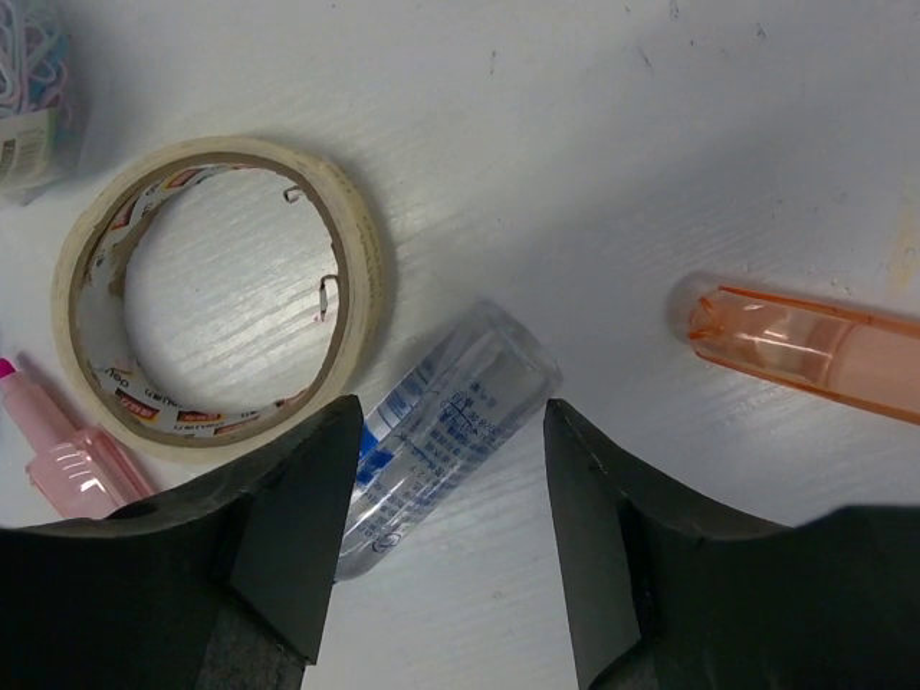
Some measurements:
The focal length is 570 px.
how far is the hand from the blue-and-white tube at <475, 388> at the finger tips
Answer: 1.0 centimetres from the fingertips.
